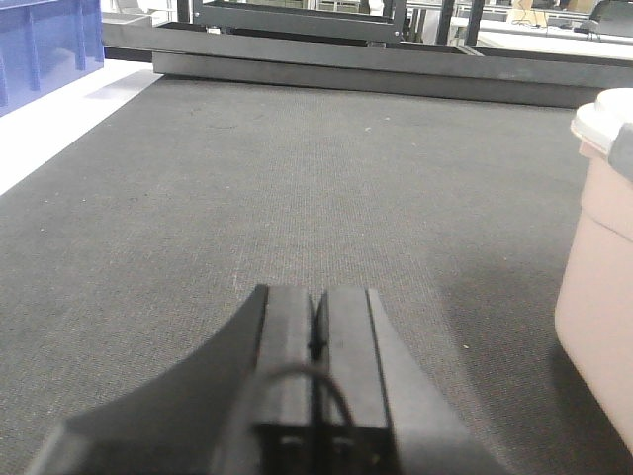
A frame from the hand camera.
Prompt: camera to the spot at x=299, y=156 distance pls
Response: About 60.8 centimetres from the camera.

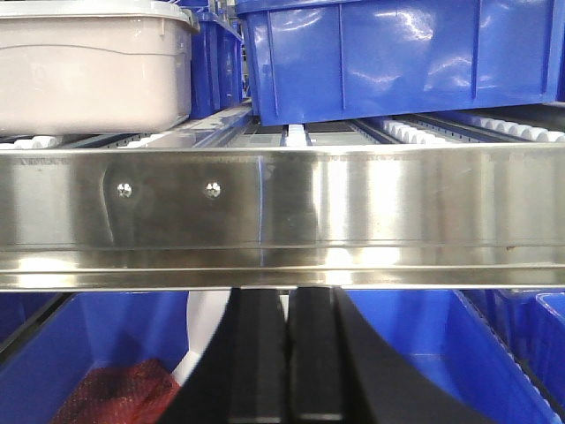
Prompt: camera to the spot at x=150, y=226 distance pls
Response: About 28.5 centimetres from the camera.

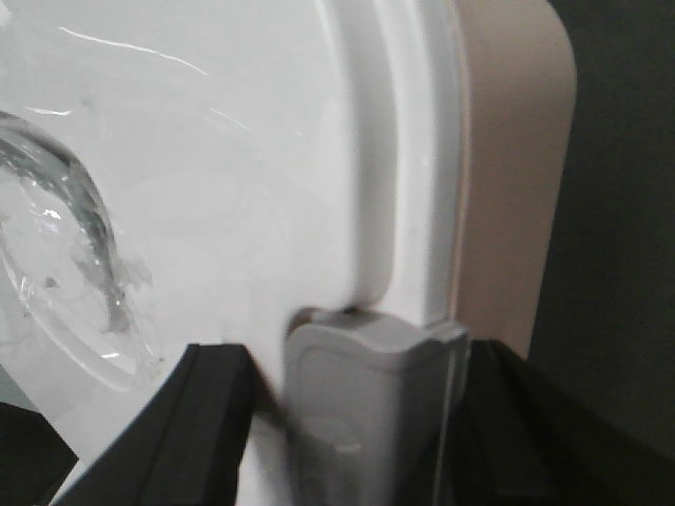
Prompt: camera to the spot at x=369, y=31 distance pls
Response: About 7.9 centimetres from the camera.

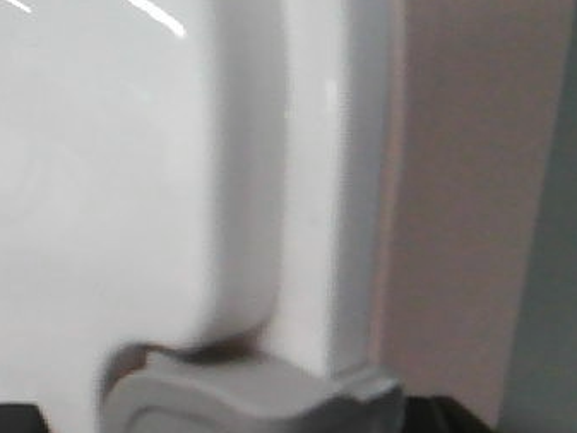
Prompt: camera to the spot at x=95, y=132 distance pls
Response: About 8.7 centimetres from the camera.

